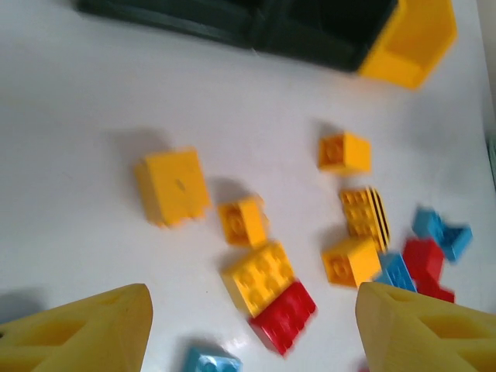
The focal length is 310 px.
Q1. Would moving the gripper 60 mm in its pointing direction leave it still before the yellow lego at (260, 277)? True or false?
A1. True

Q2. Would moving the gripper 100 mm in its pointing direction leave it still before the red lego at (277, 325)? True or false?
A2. False

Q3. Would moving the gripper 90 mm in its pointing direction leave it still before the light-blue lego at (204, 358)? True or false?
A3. False

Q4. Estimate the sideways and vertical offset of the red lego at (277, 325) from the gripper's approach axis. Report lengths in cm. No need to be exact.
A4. Right by 2 cm, down by 11 cm

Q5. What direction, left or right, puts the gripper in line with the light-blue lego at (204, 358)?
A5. Left

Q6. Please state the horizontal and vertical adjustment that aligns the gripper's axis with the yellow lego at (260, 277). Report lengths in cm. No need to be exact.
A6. Right by 1 cm, down by 8 cm

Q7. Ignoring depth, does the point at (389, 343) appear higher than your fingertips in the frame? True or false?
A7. False

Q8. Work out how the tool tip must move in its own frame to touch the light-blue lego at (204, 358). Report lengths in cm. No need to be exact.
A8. Left by 3 cm, down by 10 cm, forward by 5 cm

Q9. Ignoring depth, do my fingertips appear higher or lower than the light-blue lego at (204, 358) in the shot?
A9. Higher

